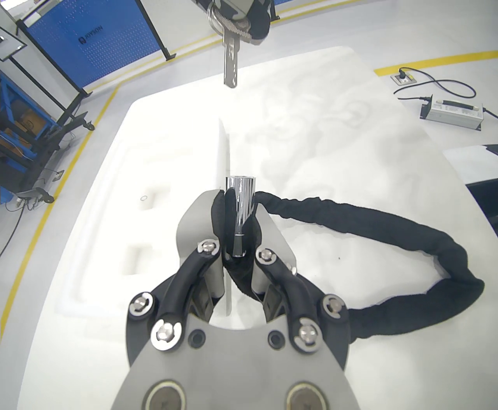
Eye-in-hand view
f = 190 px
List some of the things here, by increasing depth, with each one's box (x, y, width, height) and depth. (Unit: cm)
1. floor power socket: [391, 73, 26, 13]; 109.3 cm
2. blue pegboard panel: [28, 0, 132, 87]; 220.0 cm

